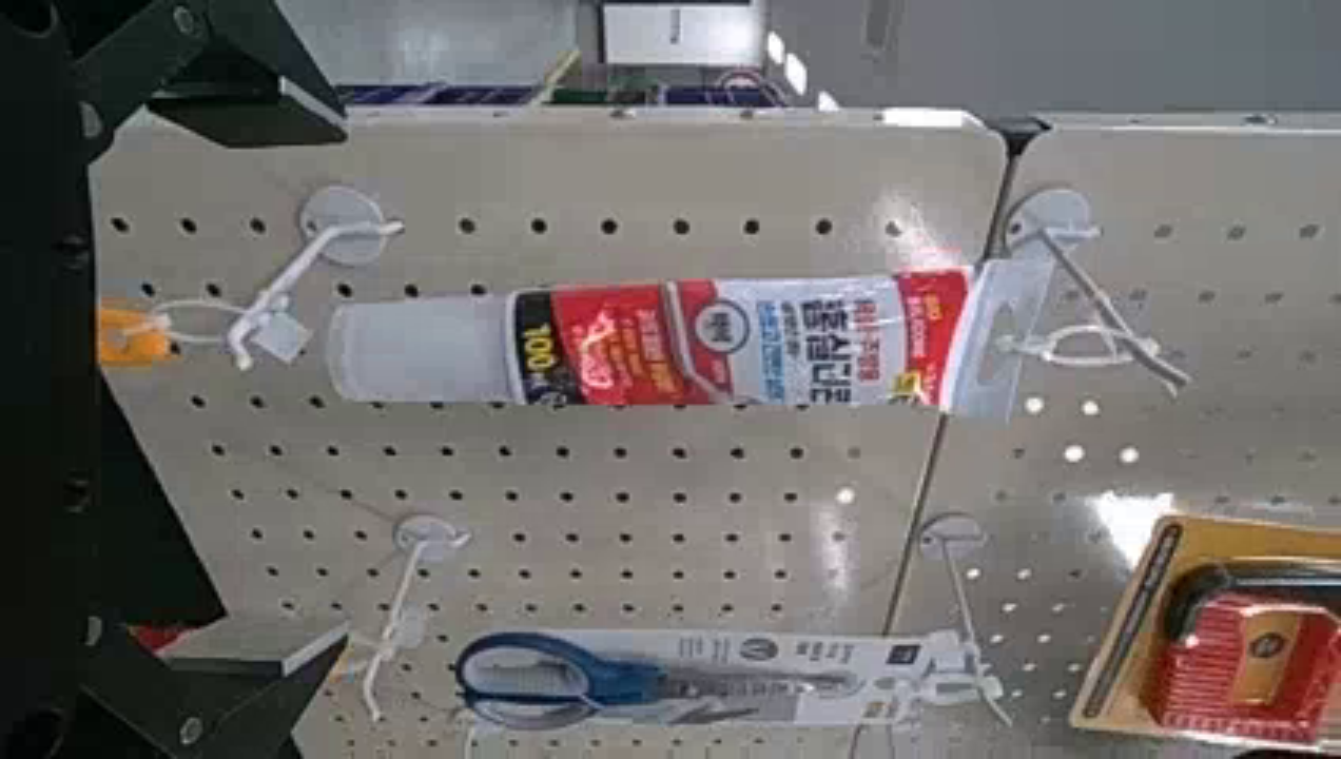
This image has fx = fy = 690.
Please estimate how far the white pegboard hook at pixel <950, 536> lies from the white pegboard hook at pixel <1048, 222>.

about 17.6 centimetres

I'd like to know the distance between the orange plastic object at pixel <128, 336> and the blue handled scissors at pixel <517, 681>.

about 19.6 centimetres

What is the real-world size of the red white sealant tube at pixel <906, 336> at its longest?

about 18.9 centimetres

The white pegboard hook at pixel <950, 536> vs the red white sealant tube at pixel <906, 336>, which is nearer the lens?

the red white sealant tube

